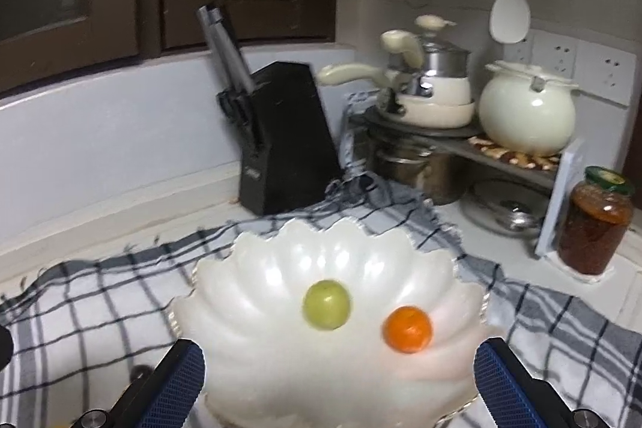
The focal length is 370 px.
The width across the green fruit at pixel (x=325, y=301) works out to 47 millimeters.
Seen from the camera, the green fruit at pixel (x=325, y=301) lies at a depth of 350 millimeters.
